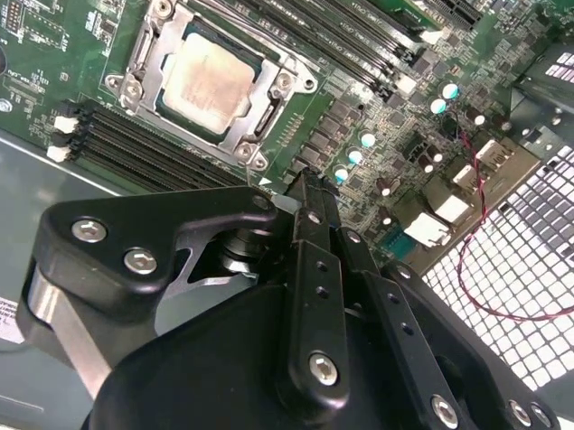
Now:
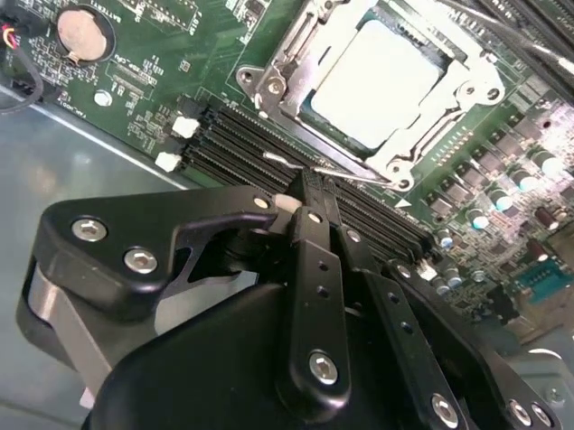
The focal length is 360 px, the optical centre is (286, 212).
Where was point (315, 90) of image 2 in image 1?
[163, 89]
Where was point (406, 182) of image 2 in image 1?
[262, 163]
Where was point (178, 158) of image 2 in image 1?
[66, 151]
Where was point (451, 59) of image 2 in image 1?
[263, 58]
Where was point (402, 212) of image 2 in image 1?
[266, 189]
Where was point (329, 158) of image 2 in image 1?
[194, 145]
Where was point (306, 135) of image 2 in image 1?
[168, 127]
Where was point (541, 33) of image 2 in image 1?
[329, 35]
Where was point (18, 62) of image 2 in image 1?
out of view
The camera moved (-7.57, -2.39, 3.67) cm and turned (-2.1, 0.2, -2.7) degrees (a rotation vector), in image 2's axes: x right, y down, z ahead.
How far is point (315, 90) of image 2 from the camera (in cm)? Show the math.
Match in image 1: (163, 89)
Lens distortion: small
With the camera's turn undone = (163, 89) rotated by (2.1, -0.2, 2.7) degrees = (166, 68)
Shift in x = 166 - 315 = -149 px
Pixels from centre = 166 - 286 = -120 px
Depth = (focal length * move right - pixels from centre * move ahead) / shift = (360 * (-7.57) - (-120) * 3.67) / (-149) = (-2725.2 - (-440.4)) / (-149) = -2284.8 / (-149) = 15.3 cm
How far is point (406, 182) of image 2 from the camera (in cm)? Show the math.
Match in image 1: (262, 163)
Lens distortion: small
With the camera's turn undone = (262, 163) rotated by (2.1, -0.2, 2.7) degrees = (263, 148)
Shift in x = 263 - 406 = -143 px
Pixels from centre = 263 - 286 = -23 px
Depth = (focal length * move right - pixels from centre * move ahead) / shift = (360 * (-7.57) - (-23) * 3.67) / (-143) = (-2725.2 - (-84.41)) / (-143) = -2640.79 / (-143) = 18.5 cm
